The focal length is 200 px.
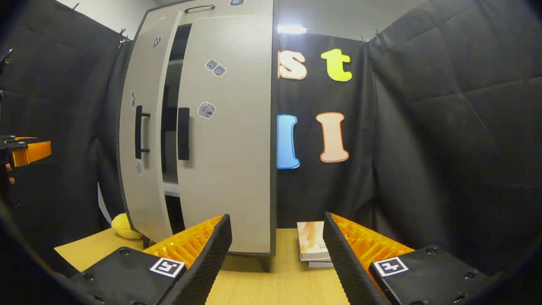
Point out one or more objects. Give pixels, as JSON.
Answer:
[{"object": "desk", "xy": [276, 301]}]

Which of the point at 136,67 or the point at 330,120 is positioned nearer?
the point at 136,67

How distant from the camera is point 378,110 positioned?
39.22 inches

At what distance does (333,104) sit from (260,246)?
0.889 m

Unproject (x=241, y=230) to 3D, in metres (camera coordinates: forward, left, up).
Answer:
(0.532, 0.088, -0.263)

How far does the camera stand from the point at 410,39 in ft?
2.114

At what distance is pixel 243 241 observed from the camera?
0.536 metres

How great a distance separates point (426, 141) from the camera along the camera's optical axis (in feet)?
2.194

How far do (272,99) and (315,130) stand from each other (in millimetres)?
560

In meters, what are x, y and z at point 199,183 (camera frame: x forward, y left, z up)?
(0.516, 0.200, -0.102)

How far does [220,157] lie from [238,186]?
0.330ft

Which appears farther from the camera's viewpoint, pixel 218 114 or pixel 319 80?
pixel 319 80

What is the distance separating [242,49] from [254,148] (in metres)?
0.321

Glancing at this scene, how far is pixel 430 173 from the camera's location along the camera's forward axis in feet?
2.100

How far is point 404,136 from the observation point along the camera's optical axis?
0.804 meters

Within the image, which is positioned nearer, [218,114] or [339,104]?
[218,114]

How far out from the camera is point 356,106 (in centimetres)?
105.3

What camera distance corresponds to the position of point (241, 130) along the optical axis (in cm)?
50.3
